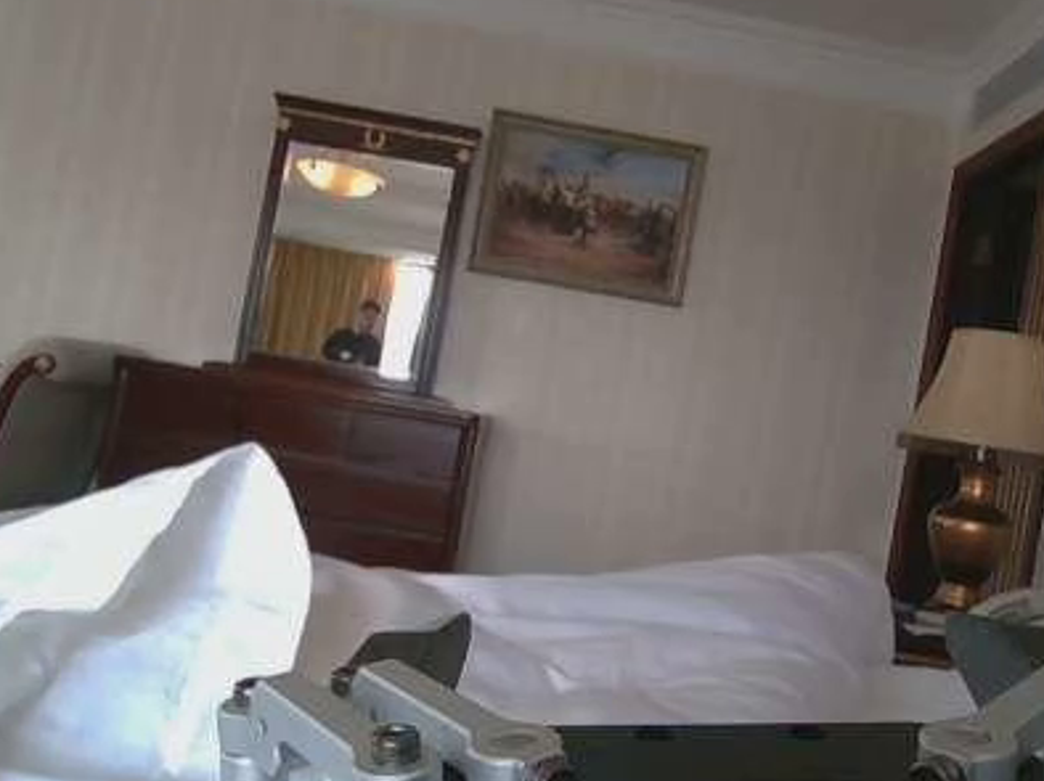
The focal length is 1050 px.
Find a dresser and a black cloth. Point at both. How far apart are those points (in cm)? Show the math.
Dresser: at (374, 461), depth ≈ 338.0 cm
Black cloth: at (345, 348), depth ≈ 380.5 cm
Difference across the image ≈ 44.5 cm
Depth difference = 380.5 - 338.0 = 42.5 cm
Total distance = sqrt(difference across the image^2 + depth difference^2) = sqrt(44.5^2 + 42.5^2) = 61.5 cm
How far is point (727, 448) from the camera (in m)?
3.94
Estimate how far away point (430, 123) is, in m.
3.79
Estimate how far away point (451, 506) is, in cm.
339.9
